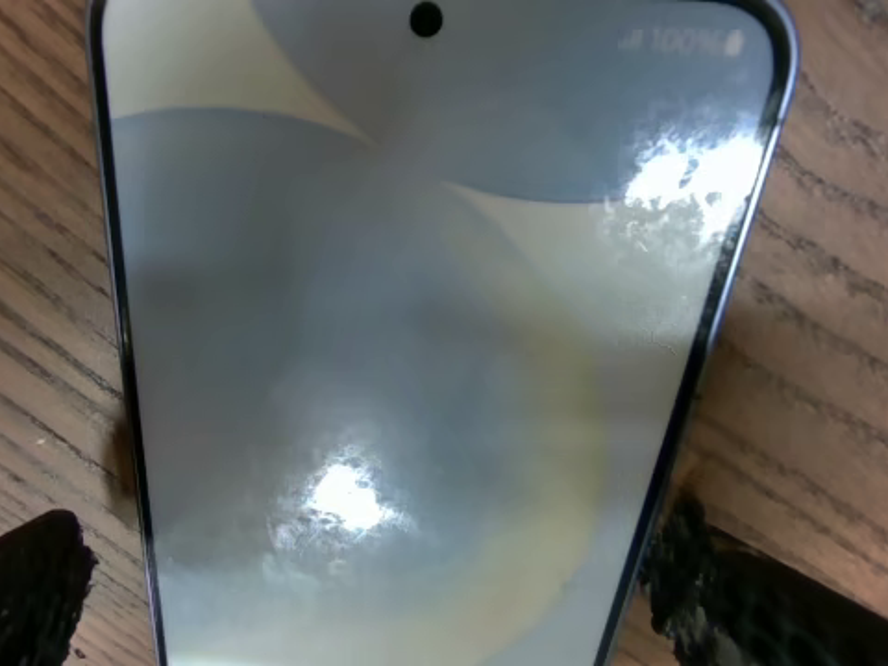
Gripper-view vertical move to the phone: Up
